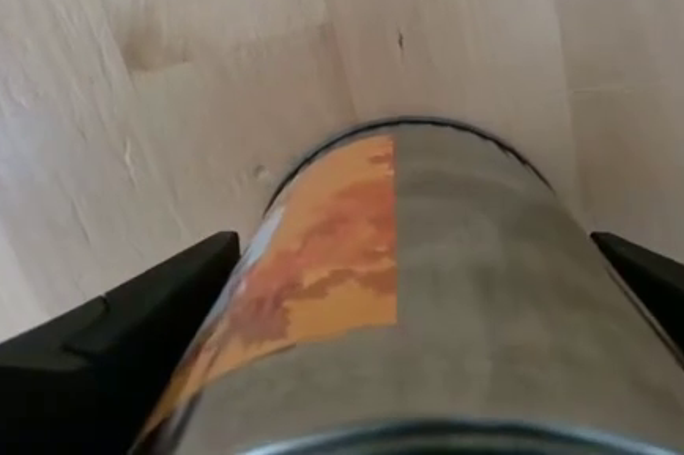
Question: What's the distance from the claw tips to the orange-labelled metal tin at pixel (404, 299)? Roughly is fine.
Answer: Roughly 2 in.

